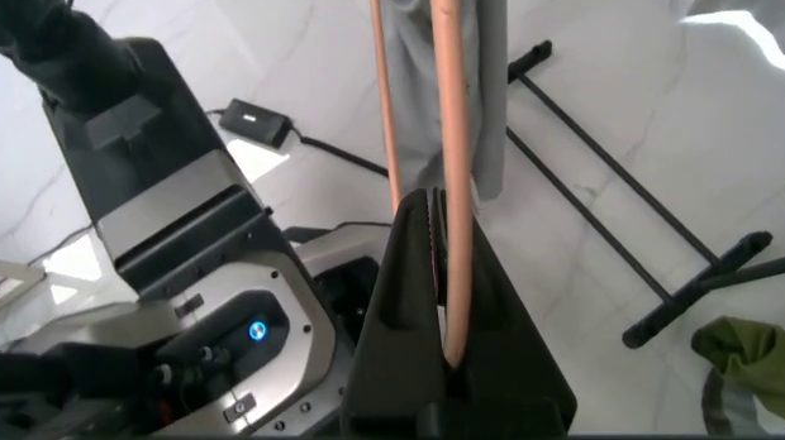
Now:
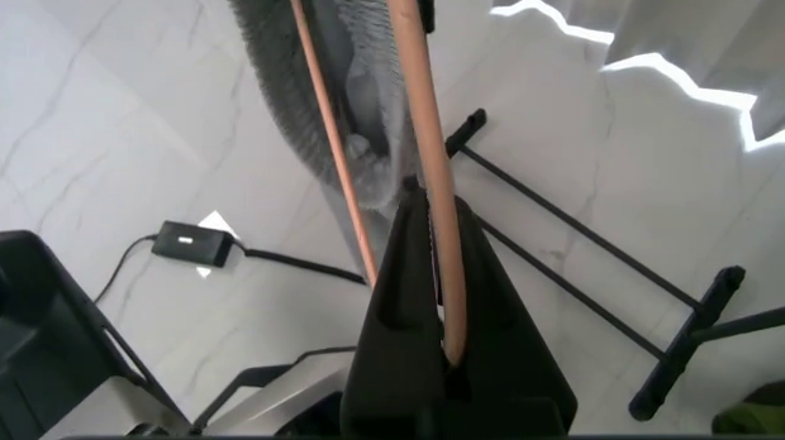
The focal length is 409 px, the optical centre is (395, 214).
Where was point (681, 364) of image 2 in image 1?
[683, 307]
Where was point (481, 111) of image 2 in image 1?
[548, 44]
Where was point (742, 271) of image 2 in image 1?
[769, 237]
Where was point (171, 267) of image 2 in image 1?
[233, 139]
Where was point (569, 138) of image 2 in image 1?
[630, 84]
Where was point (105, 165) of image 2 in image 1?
[184, 40]
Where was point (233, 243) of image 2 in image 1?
[291, 128]
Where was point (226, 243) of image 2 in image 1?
[284, 127]
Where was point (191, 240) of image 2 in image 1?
[255, 119]
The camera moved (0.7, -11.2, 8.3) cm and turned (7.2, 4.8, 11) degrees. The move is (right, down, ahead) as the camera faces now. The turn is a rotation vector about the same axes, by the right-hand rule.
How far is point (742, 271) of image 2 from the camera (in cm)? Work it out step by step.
Same point in image 1: (769, 237)
Lens distortion: too large to triangulate
Depth by eye ≈ 88.1 cm
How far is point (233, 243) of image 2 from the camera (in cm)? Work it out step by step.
Same point in image 1: (291, 128)
Lens distortion: small
Corrected for the turn = (291, 128) rotated by (-7.2, -4.8, -11) degrees = (246, 204)
Parallax in y = 204 − 243 = -39 px
Pixels from centre = 204 − 214 = -10 px
Depth = (focal length × move down − pixels from centre × move ahead) / parallax = (409 × (-11.2) − (-10) × 8.3) / (-39) = (-4580.8 − (-83)) / (-39) = -4497.8 / (-39) = 115.3 cm
